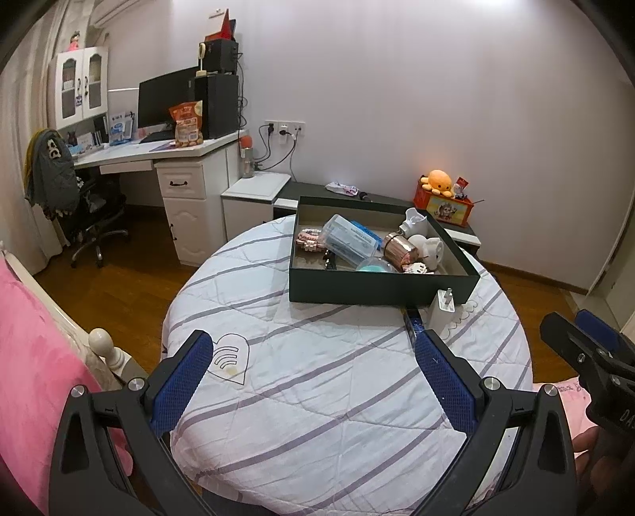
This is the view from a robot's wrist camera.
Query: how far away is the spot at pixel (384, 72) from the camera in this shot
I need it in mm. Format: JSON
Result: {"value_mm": 1014}
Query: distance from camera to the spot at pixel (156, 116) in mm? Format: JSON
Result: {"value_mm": 1161}
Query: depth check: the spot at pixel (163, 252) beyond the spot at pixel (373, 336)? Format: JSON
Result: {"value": true}
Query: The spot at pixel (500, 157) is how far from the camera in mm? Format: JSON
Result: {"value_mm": 1130}
